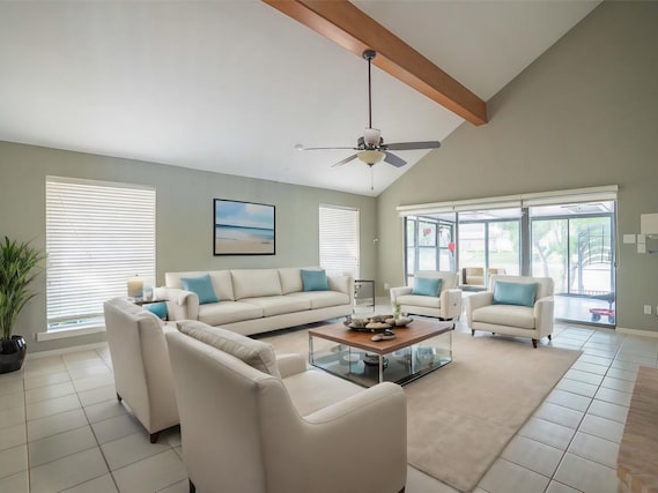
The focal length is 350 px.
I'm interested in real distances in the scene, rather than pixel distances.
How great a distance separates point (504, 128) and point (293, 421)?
6.30 meters

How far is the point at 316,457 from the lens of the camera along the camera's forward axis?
4.28 ft

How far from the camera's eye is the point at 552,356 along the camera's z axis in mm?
3918

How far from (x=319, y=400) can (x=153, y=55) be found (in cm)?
339

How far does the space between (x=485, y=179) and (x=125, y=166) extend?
5774mm

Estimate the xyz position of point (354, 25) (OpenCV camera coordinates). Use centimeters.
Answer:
(25, -221, 349)

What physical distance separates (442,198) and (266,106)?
13.0 ft

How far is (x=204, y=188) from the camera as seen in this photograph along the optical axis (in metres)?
5.43

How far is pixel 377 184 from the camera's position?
7603 millimetres

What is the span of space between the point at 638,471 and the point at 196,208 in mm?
5333

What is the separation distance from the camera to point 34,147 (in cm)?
401

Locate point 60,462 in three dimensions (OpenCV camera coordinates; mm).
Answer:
(-1603, 1290, 2076)

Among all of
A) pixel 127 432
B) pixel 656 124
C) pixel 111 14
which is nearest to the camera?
pixel 127 432

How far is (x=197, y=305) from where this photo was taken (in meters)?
4.23

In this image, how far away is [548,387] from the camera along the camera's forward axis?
3.06 m

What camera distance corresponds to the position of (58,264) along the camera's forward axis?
418cm

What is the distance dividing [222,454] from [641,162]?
20.2ft

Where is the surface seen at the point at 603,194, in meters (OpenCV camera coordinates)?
(3.97, -0.76, 5.08)

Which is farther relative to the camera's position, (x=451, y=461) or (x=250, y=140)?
(x=250, y=140)

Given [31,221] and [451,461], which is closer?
[451,461]

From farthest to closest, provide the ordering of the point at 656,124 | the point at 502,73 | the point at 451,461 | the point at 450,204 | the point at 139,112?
the point at 450,204 → the point at 502,73 → the point at 656,124 → the point at 139,112 → the point at 451,461

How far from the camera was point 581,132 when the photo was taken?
528 cm

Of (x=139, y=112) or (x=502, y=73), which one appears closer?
(x=139, y=112)
